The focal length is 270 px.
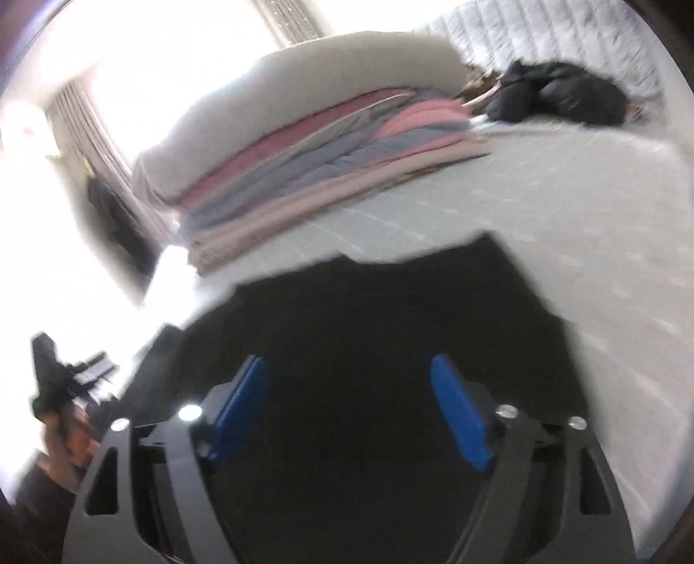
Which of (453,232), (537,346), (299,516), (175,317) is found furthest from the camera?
(175,317)

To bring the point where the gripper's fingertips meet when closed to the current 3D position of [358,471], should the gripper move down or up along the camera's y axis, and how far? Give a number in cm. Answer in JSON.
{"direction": "down", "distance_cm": 8.8}

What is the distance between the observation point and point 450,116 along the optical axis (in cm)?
48.8

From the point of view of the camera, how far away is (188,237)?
0.719 m

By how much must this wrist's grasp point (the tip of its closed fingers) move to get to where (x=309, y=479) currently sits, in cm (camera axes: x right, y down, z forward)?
(-3.0, 10.0, 2.8)

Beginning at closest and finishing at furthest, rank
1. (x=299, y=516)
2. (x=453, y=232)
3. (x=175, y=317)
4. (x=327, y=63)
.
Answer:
(x=299, y=516), (x=453, y=232), (x=327, y=63), (x=175, y=317)

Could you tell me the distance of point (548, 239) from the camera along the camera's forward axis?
256 mm

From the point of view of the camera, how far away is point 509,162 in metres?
0.448

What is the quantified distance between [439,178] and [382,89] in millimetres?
269

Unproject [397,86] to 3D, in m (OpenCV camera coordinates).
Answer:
(0.113, -0.488, 0.501)

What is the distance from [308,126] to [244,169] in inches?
7.62

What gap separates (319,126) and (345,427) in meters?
0.623

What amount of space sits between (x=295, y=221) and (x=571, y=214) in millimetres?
584

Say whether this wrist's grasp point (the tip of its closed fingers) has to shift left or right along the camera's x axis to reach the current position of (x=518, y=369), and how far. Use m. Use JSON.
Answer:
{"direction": "right", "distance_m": 0.130}

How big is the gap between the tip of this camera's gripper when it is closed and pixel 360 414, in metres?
0.084

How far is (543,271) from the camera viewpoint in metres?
0.230

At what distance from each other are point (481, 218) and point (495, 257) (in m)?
0.109

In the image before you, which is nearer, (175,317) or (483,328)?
(483,328)

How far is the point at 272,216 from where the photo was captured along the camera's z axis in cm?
64.2

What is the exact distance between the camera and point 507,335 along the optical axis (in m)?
0.199

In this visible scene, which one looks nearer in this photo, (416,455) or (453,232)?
(416,455)

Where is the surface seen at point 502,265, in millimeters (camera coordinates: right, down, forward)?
(162, -26, 253)

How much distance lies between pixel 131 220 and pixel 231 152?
1.618 meters

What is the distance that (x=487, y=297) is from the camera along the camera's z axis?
236 mm

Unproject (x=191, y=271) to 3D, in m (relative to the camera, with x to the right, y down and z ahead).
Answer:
(-0.555, -0.064, 0.823)

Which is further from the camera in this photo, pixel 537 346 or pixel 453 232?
pixel 453 232

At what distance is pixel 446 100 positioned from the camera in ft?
1.668
